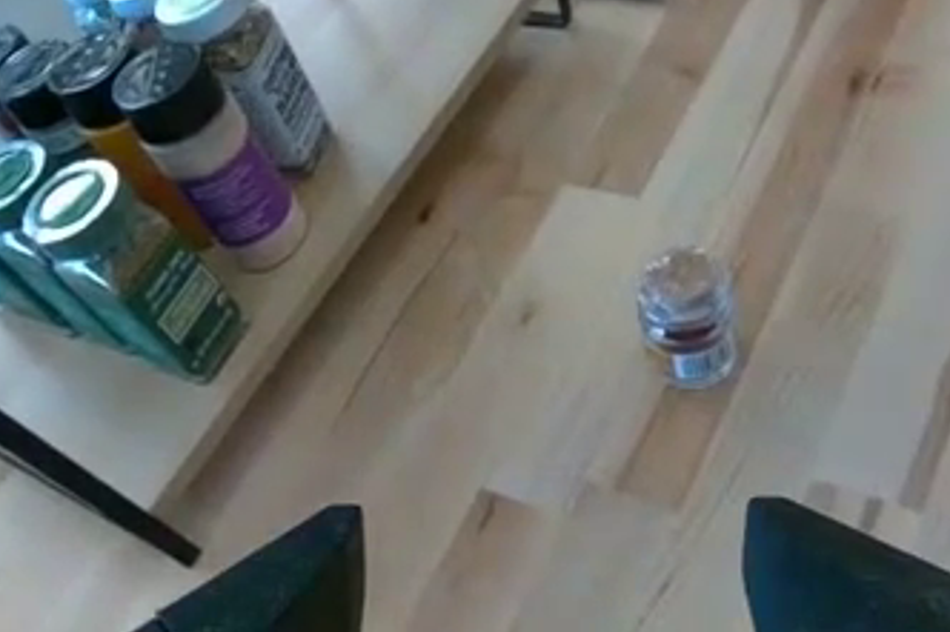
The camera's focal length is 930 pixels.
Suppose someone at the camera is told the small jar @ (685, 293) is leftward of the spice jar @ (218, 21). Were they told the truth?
No
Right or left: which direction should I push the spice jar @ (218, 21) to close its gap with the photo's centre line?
Right
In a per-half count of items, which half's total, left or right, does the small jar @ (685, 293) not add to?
Left
